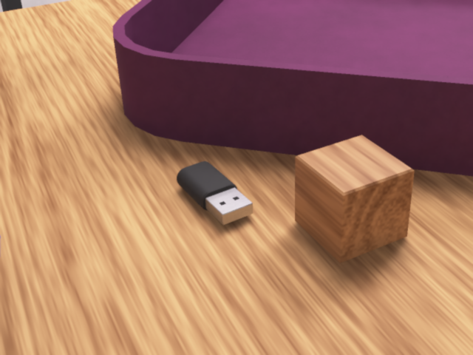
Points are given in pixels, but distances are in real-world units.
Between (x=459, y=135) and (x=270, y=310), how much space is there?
100 millimetres

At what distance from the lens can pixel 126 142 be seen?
28.7 cm

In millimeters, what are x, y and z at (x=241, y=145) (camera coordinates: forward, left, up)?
(277, -2, 13)

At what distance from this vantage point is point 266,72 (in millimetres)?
257

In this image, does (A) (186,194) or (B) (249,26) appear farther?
(B) (249,26)

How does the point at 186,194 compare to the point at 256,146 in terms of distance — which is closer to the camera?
the point at 186,194

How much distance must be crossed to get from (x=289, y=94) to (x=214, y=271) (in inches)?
3.12

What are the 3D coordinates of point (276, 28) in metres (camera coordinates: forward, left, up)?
(0.383, -0.022, 0.082)

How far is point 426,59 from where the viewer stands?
1.109 ft

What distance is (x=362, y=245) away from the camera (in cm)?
21.6

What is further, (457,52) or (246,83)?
(457,52)

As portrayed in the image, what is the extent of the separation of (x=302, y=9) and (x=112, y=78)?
0.425 ft

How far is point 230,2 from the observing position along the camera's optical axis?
42.4cm

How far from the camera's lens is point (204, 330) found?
7.63 inches

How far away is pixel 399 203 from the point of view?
0.215 metres

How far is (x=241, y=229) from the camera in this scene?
0.233 m

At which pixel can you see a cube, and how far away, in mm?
(352, 197), 204 mm

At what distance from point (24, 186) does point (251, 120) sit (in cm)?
9.0
